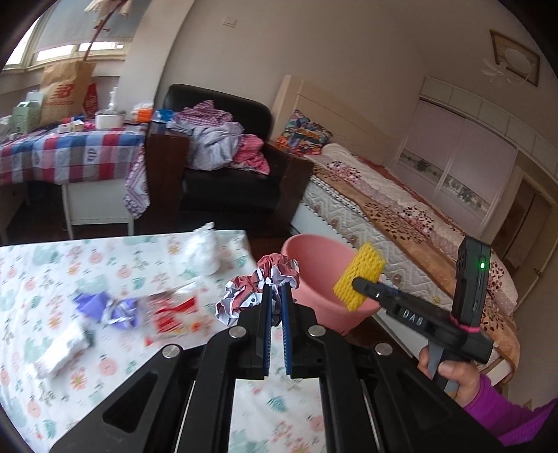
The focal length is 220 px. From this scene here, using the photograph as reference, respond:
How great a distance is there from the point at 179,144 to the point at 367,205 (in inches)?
37.42

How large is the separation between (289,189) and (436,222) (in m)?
0.910

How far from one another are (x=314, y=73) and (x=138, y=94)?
1.452m

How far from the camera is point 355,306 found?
245mm

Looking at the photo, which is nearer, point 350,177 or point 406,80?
point 350,177

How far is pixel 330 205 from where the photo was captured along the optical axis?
3.902 feet

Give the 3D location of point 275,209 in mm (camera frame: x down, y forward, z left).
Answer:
(-156, 1235, 13)

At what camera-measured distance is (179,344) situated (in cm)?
21.3

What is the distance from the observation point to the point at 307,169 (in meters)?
1.218

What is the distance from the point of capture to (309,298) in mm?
315

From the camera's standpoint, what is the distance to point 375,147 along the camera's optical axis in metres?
2.420

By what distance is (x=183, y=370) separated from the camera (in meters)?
0.061

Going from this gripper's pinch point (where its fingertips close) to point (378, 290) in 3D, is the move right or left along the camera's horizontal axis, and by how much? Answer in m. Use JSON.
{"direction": "right", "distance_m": 0.110}

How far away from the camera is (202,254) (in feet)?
0.985

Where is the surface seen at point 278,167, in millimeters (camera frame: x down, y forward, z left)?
(-407, 1213, -3)

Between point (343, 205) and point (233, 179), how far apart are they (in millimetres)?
597

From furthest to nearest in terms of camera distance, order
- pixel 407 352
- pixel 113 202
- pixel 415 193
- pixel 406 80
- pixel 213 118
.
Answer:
pixel 406 80
pixel 415 193
pixel 213 118
pixel 407 352
pixel 113 202

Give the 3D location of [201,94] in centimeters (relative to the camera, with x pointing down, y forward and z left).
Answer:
(-92.0, 110.7, 49.0)

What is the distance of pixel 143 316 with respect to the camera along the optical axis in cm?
17.7

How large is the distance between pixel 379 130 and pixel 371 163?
83.1 centimetres

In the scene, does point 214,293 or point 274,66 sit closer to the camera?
point 214,293

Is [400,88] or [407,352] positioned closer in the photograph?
[407,352]

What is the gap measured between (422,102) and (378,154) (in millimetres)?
1374

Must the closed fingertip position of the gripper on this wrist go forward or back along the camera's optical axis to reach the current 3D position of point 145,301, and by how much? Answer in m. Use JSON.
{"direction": "forward", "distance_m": 0.056}

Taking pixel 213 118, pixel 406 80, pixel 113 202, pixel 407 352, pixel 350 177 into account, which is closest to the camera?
pixel 113 202

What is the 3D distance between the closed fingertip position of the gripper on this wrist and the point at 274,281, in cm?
1.3

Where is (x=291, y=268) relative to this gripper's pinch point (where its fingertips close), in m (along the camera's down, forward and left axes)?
(-0.012, 0.024, -0.010)
